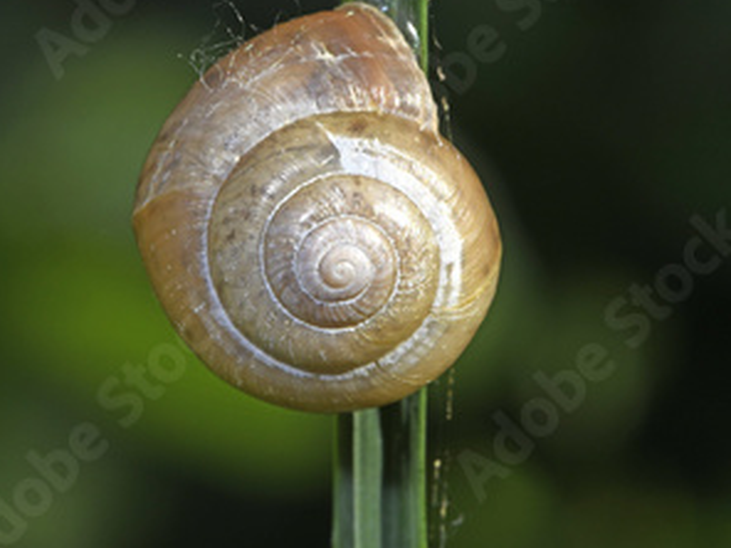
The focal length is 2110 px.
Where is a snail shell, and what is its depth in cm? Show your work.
Pixel: (317, 220)
Edge pixels: (277, 28), (356, 408)
Span in pixels = sqrt((356 - 277)^2 + (408 - 28)^2) = 388 px
Real span ≈ 1.4 cm
Distance from the camera = focal length * real span / span in pixels = 2110 * 1.4 / 388 = 7.6 cm
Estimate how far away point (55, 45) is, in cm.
10.3
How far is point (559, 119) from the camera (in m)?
0.11
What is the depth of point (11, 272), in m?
0.10
